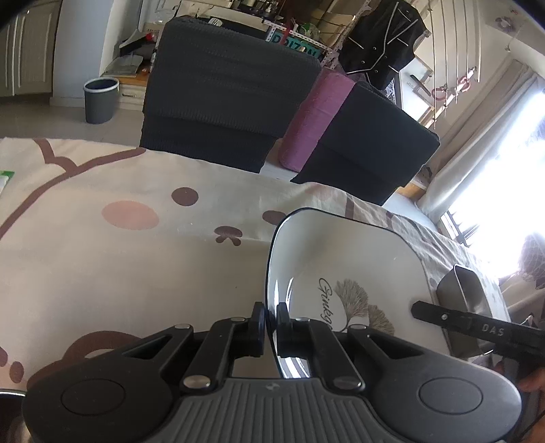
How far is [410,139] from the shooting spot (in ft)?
2.36

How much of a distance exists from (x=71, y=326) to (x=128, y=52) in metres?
2.09

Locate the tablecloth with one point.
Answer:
(119, 245)

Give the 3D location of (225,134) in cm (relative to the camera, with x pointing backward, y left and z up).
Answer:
(-62.9, 12.3, 30.9)

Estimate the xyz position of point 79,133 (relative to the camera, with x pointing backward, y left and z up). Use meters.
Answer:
(-1.127, 1.201, 0.723)

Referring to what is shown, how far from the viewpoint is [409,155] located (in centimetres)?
77.5

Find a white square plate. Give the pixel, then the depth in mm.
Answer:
[347, 266], 214 mm

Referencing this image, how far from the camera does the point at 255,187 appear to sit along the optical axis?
0.917ft

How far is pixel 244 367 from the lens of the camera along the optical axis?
168mm

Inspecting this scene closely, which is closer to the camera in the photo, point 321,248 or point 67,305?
point 67,305

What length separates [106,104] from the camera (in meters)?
1.17

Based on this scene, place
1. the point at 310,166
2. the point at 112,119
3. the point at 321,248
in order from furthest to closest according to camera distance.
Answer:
the point at 112,119 > the point at 310,166 > the point at 321,248

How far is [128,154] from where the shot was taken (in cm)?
23.1

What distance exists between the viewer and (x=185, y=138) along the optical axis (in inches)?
23.96

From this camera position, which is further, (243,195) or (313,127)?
(313,127)

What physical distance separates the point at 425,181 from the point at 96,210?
305.8 centimetres

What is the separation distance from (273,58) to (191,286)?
553mm

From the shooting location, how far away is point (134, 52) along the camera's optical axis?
4.142 ft

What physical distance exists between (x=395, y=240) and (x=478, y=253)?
2.77m

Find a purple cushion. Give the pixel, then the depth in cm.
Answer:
[317, 116], 142.7 cm
